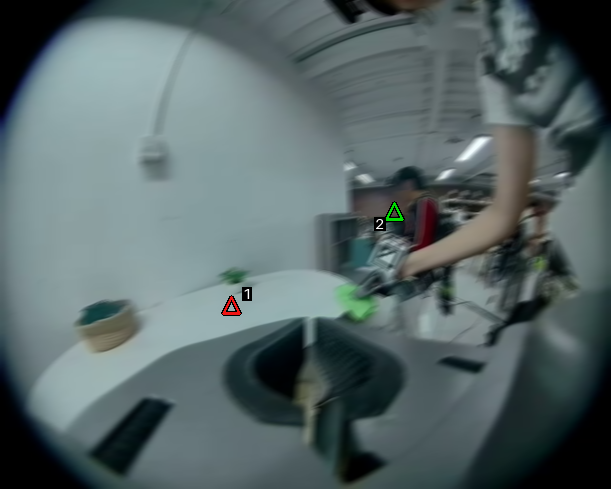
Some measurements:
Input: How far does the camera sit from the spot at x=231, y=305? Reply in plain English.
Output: 440 mm from the camera.
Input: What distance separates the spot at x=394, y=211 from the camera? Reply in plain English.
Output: The camera is 4522 mm from the spot at x=394, y=211.
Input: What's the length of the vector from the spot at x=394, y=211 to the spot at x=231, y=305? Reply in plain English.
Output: Around 5436 mm.
